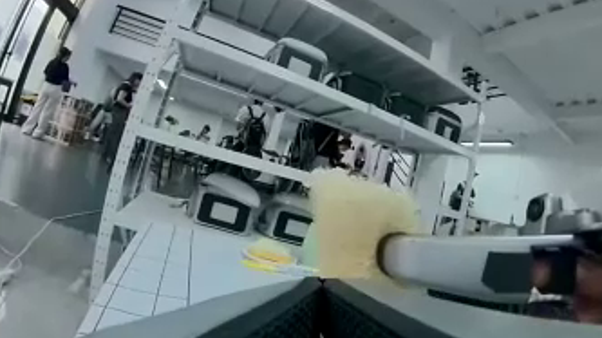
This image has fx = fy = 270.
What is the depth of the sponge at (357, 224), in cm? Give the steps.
Real size ≈ 5.9 cm
Opposite edges: (314, 223), (415, 227)
Size in pixels = √((415 - 314)² + (227 - 223)²) = 101 px
Depth = focal length × real size / size in pixels = 270 × 5.9 / 101 = 15.8 cm
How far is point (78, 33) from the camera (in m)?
4.51
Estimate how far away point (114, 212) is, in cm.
88.4
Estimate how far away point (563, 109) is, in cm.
332.4
